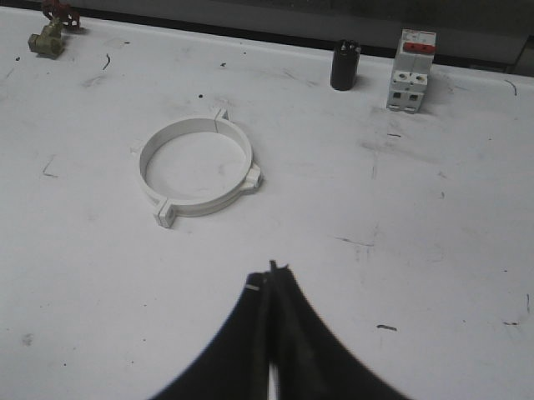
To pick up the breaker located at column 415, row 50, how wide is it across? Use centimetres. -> 3.7 cm
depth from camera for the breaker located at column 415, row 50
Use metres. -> 0.429 m
